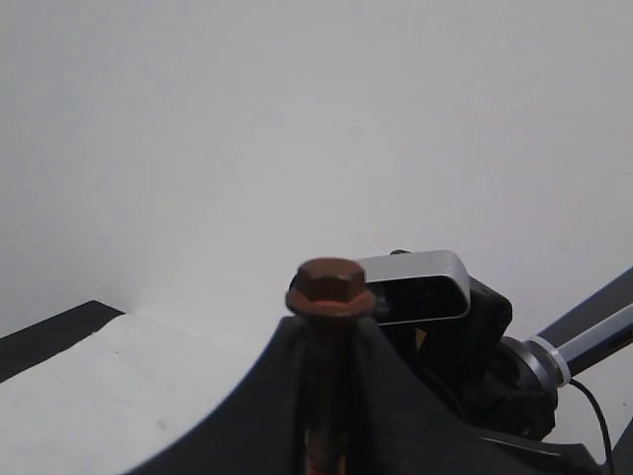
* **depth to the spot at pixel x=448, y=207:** 66.0 cm.
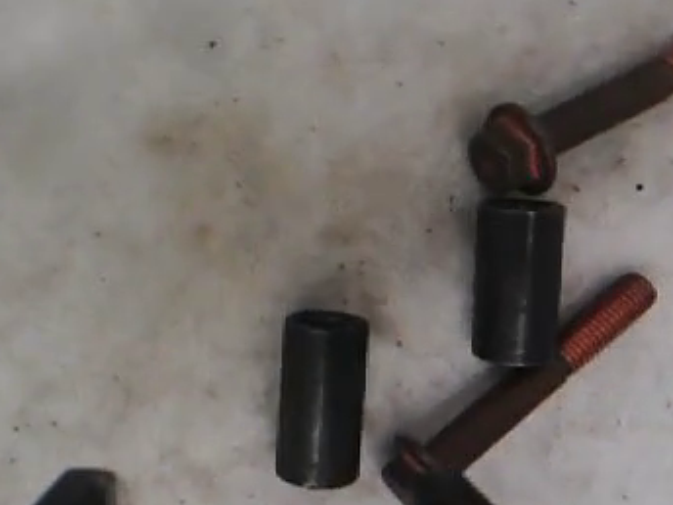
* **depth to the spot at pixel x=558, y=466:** 23.1 cm.
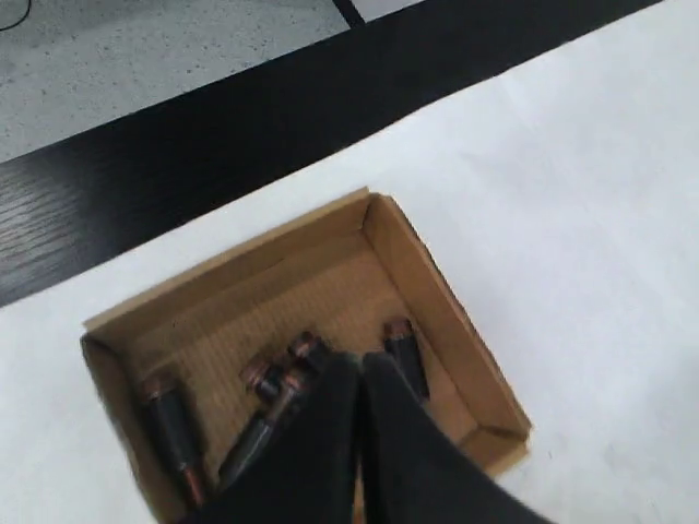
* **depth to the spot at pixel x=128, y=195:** 28.9 cm.
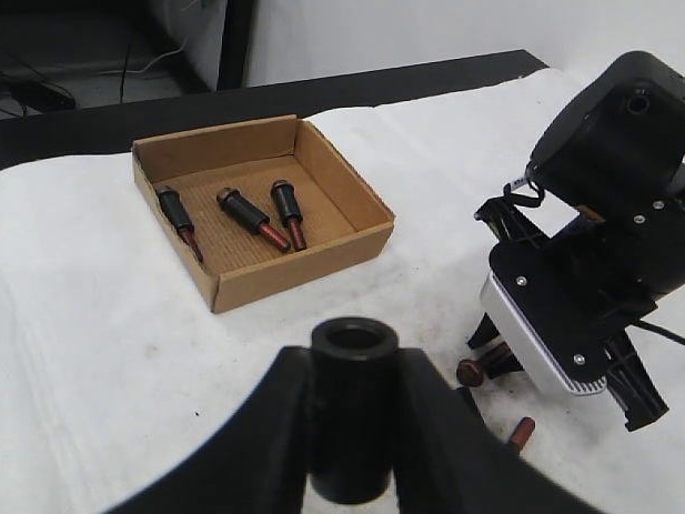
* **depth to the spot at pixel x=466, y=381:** 37.8 cm.
